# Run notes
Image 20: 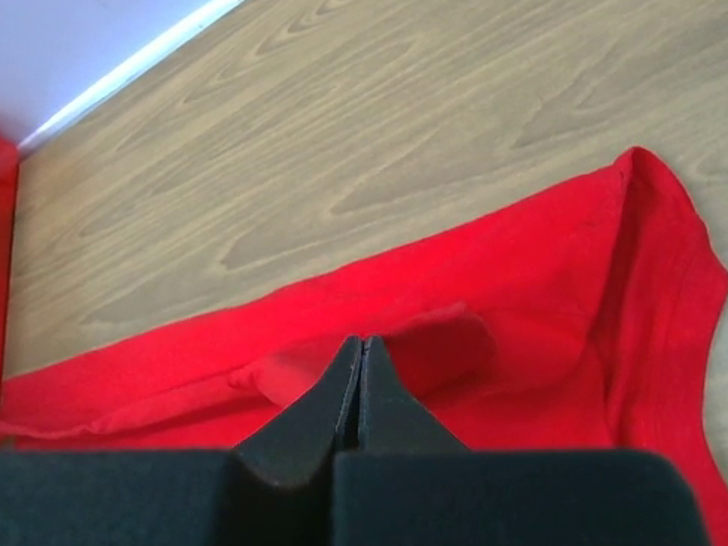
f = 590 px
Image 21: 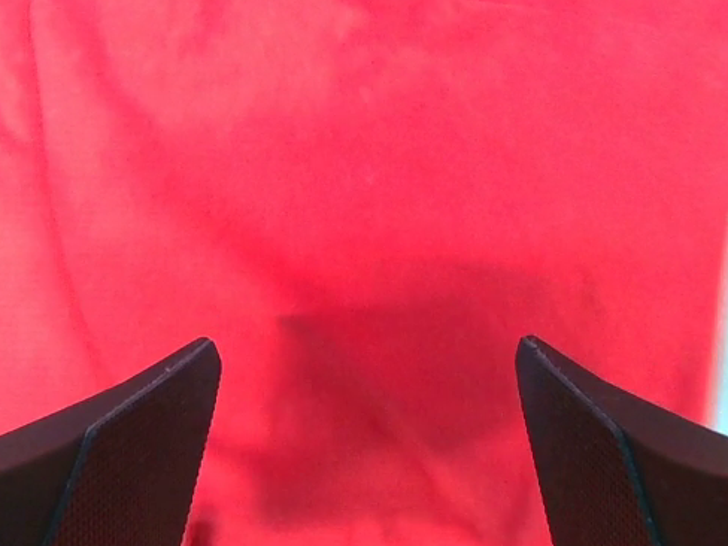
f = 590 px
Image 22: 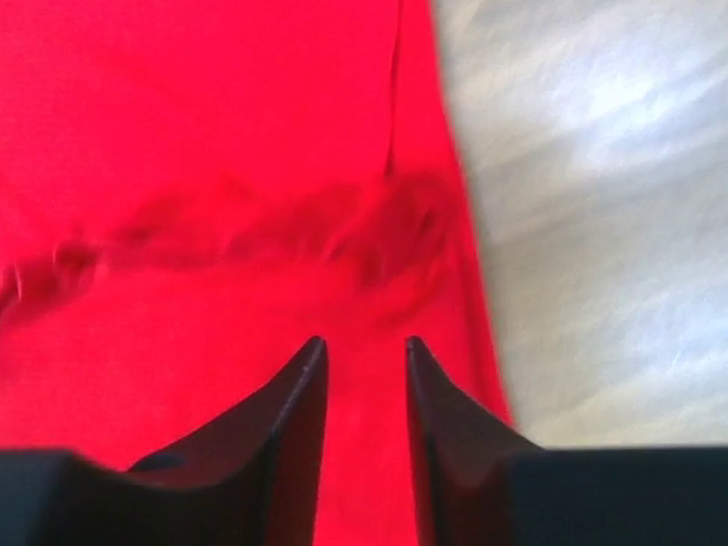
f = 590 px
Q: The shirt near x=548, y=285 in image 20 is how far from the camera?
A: 29.7 centimetres
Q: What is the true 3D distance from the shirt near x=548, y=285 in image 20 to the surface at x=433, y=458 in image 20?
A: 27.9 centimetres
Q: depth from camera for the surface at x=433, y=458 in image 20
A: 3.4 centimetres
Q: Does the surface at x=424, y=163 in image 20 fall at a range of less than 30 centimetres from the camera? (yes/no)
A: no
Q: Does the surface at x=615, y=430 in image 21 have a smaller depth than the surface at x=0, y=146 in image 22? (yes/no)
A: yes
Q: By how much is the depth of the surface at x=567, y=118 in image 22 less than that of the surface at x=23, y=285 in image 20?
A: 43.8 centimetres
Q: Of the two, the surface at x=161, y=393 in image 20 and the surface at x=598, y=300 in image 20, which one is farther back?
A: the surface at x=161, y=393 in image 20
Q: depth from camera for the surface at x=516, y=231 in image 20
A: 31.9 centimetres
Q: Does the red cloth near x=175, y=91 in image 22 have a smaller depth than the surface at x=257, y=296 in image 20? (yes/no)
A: yes
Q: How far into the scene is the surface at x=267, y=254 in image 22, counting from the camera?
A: 22.7 centimetres
